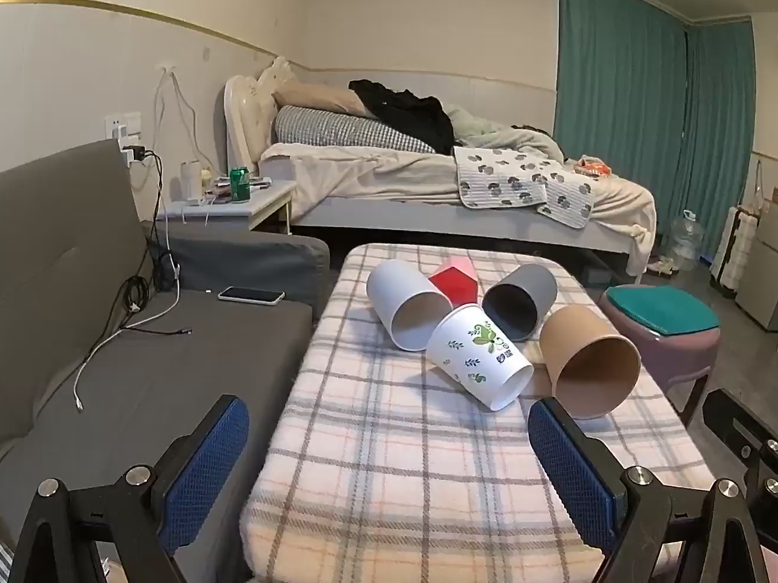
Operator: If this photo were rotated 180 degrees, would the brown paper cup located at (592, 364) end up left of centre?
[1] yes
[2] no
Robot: [1] yes
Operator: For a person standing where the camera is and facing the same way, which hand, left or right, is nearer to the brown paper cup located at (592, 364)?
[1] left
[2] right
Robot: [2] right
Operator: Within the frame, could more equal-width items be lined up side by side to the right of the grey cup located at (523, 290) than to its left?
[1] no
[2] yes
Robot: [1] no
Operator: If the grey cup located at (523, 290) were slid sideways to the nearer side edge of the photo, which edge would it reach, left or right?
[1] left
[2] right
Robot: [2] right
